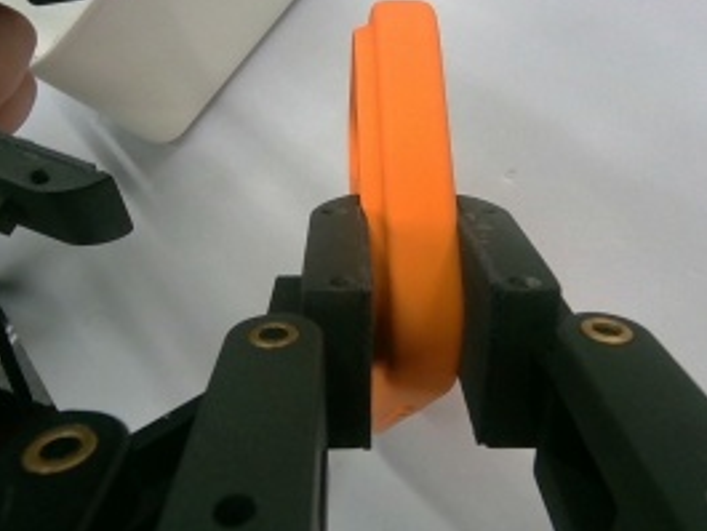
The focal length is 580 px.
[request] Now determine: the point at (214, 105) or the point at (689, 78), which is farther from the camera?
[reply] The farther one is the point at (214, 105).
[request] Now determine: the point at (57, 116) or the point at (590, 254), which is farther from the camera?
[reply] The farther one is the point at (57, 116).
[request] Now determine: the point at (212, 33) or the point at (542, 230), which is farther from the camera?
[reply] The farther one is the point at (212, 33).
